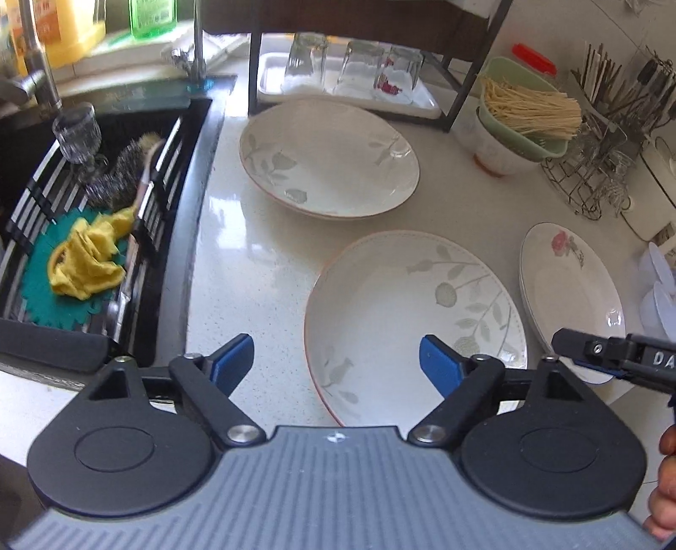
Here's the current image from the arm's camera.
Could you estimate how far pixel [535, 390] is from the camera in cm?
around 7.3 cm
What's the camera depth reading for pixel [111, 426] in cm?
around 5.1 cm
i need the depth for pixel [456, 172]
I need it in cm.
around 37.7 cm
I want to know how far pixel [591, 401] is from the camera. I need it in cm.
around 6.0 cm
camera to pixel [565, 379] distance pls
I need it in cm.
around 7.4 cm
